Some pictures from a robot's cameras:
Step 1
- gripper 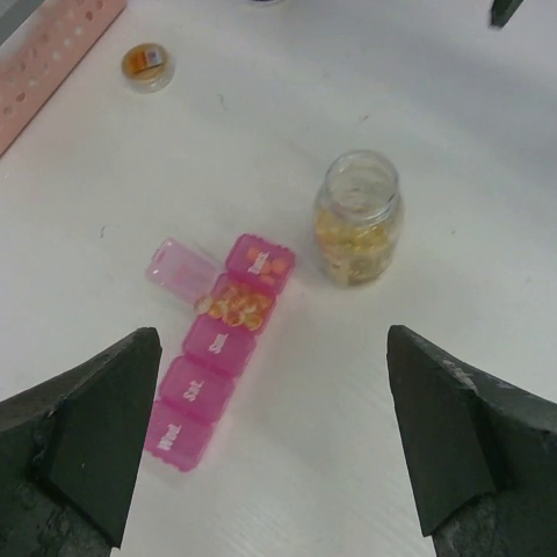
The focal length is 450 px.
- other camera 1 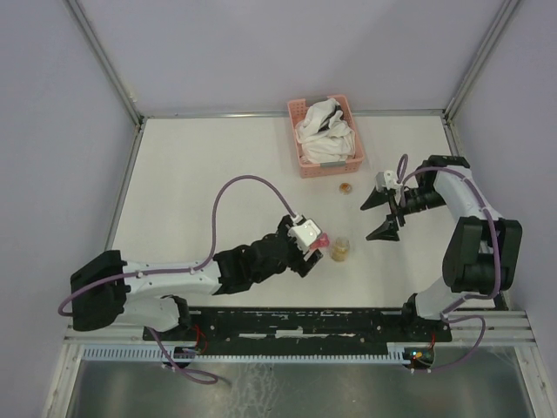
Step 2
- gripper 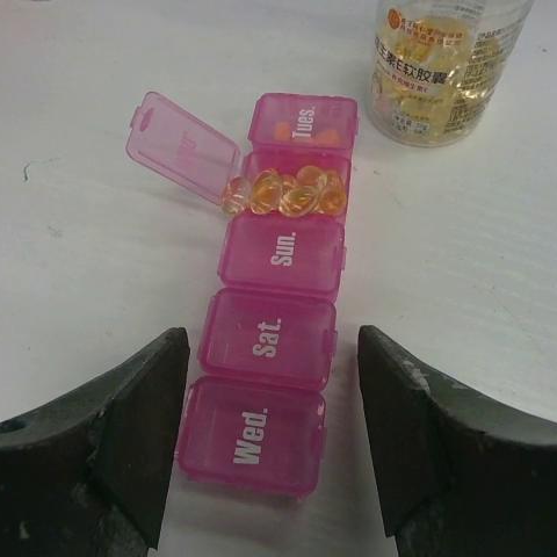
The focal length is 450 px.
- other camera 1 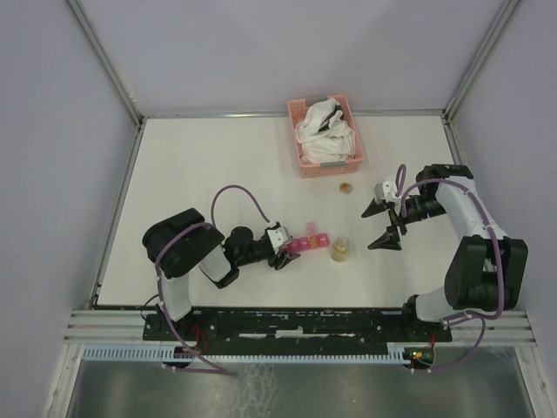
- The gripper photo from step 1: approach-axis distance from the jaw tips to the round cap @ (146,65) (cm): 27.6
